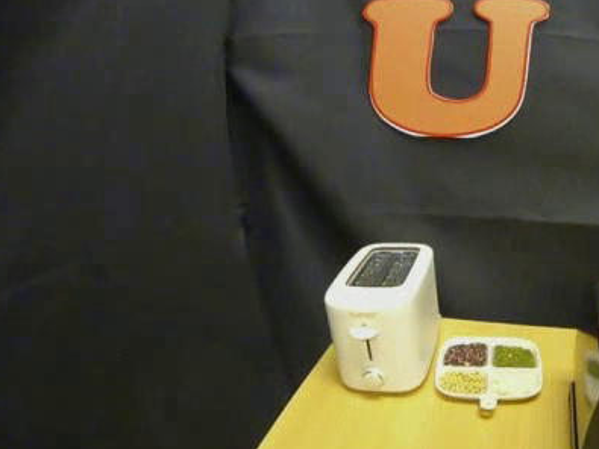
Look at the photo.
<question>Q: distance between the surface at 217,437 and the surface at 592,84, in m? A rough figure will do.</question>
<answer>0.94</answer>
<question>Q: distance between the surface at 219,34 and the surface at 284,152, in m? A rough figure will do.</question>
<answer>0.27</answer>
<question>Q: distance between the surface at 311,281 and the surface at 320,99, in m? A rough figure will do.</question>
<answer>0.36</answer>
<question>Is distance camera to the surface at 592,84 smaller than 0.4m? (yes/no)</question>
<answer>No.</answer>
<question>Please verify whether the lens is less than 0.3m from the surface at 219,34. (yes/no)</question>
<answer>No.</answer>
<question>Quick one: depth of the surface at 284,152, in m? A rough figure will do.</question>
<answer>0.84</answer>
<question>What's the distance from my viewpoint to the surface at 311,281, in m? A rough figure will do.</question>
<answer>0.89</answer>
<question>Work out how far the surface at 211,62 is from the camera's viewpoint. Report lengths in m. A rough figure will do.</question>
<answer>0.78</answer>
